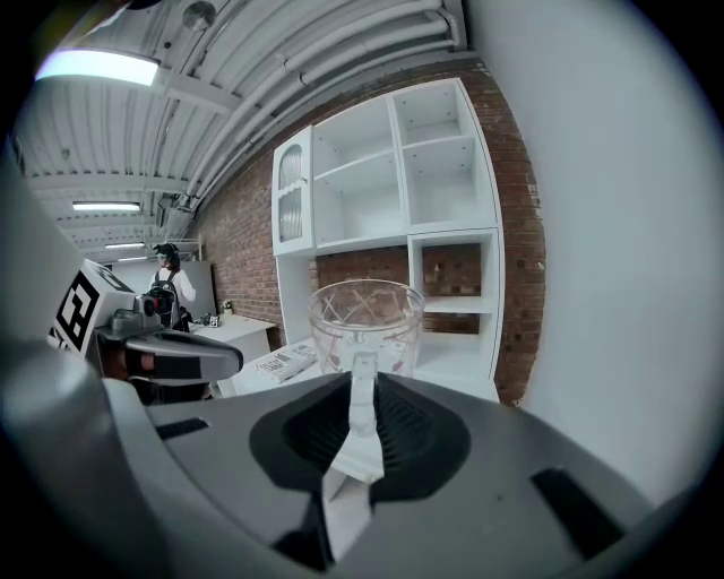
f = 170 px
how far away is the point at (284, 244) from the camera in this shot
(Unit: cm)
82.4
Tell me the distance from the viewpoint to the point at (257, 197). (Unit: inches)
57.1
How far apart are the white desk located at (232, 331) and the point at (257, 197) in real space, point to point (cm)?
132.2
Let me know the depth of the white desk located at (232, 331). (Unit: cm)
126.1
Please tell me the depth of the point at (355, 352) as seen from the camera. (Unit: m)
0.106
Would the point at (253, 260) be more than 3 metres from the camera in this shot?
no
